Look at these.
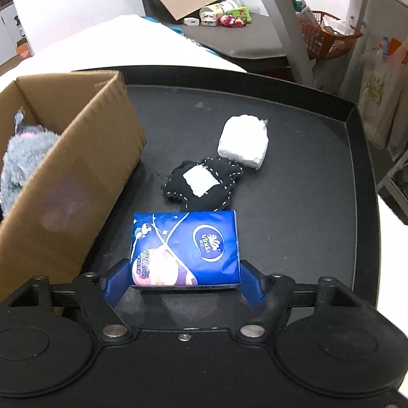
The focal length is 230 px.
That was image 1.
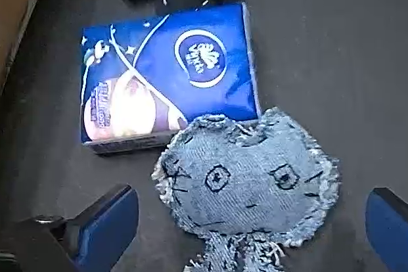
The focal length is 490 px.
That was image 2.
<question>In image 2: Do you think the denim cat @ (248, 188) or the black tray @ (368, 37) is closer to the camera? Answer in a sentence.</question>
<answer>Comparing the denim cat @ (248, 188) and the black tray @ (368, 37), the smaller distance from the camera belongs to the denim cat.</answer>
